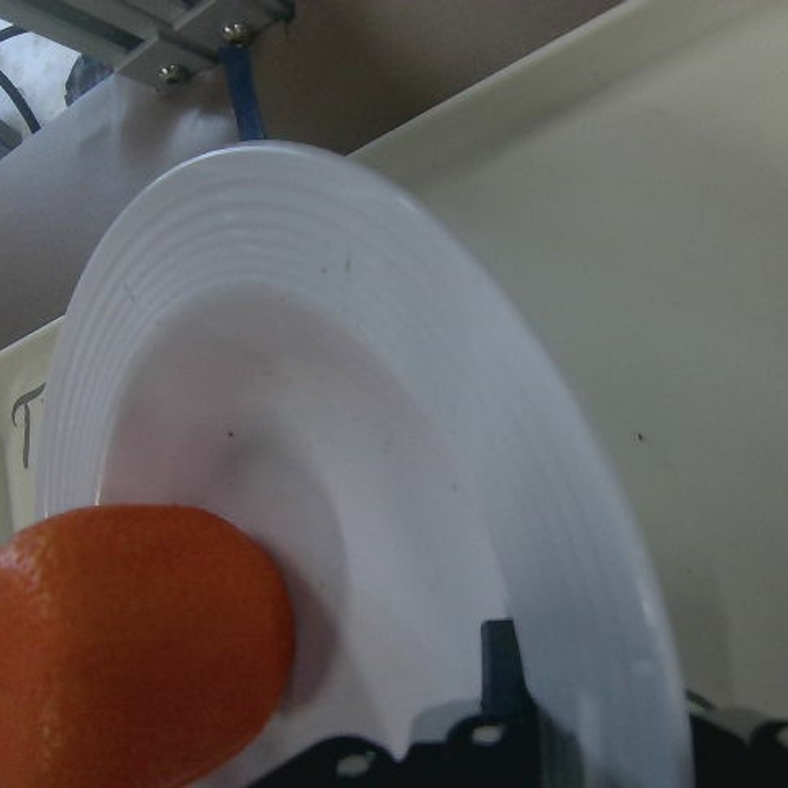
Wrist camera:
finger alignment to the white round plate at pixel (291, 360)	5.7 cm to the left and 6.4 cm up.
left or right from the gripper to the orange	Left.
the orange distance along gripper axis	3.2 cm.
